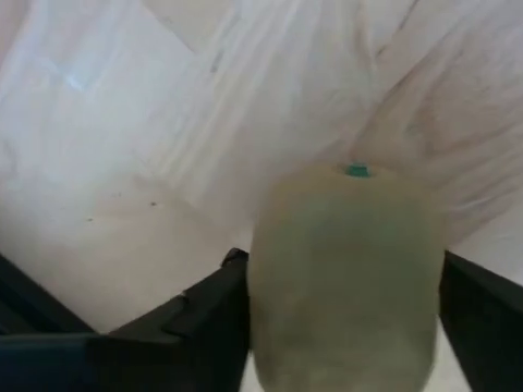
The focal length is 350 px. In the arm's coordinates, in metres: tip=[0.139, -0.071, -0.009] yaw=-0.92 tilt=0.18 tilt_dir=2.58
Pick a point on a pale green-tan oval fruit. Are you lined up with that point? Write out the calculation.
Pale green-tan oval fruit: at (341, 271)
Where the gripper would land: (344, 260)
Error right in the image ~ 0.001 m
Error up in the image ~ 0.017 m (measured parallel to the ground, though from here the point appears below the landing spot)
Image right, in the arm's axes = (cos(yaw), sin(yaw)) = (cos(-0.92), sin(-0.92)) = (0.606, -0.796)
Image up, in the arm's axes = (-sin(yaw), cos(yaw)) = (0.796, 0.606)
Move = error right * image right + error up * image up = 0.001 * (0.606, -0.796) + 0.017 * (0.796, 0.606) = (0.014, 0.010) m
New position = tip + move = (0.139, -0.071) + (0.014, 0.010) = (0.153, -0.061) m
Length of the move = sqrt(0.014**2 + 0.010**2) = 0.017 m
Lined up (within 0.02 m)? 0.017 < 0.02, so yes
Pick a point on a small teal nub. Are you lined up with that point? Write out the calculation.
Small teal nub: at (357, 170)
Where the gripper would land: (344, 260)
Error right in the image ~ 0.003 m
Error up in the image ~ 0.034 m
Image right, in the arm's axes = (cos(yaw), sin(yaw)) = (cos(-0.92), sin(-0.92)) = (0.606, -0.796)
Image up, in the arm's axes = (-sin(yaw), cos(yaw)) = (0.796, 0.606)
Move = error right * image right + error up * image up = 0.003 * (0.606, -0.796) + 0.034 * (0.796, 0.606) = (0.029, 0.018) m
New position = tip + move = (0.139, -0.071) + (0.029, 0.018) = (0.168, -0.053) m
Length of the move = sqrt(0.029**2 + 0.018**2) = 0.034 m
Lined up (within 0.02 m)? 0.034 >= 0.02, so no
